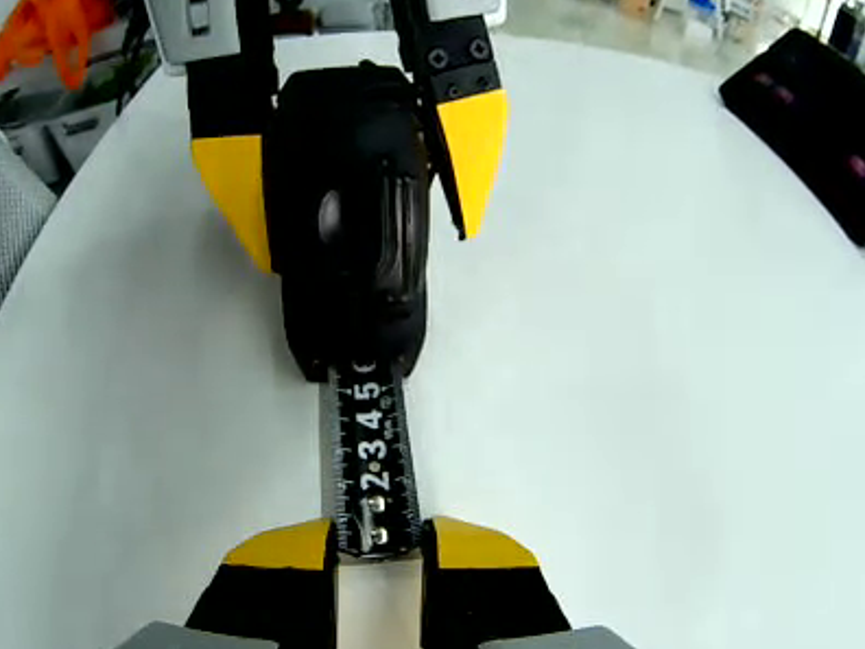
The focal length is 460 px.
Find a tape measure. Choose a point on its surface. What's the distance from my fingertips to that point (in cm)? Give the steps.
Where the fingertips would meet: pixel (395, 502), depth ≈ 12.5 cm
Tape measure: pixel (378, 521), depth ≈ 11.6 cm
Forward = object depth − fingertip depth = 11.6 − 12.5 = -0.9 cm
Right of the fingertips ≈ -0.5 cm
Down from the fingertips ≈ 0.1 cm
Distance = √(forward² + right² + down²) = √((-0.9)² + (-0.5)² + 0.1²) = 1.0 cm
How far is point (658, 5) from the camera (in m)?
2.856
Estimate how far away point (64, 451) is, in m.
0.138
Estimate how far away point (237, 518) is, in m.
0.129
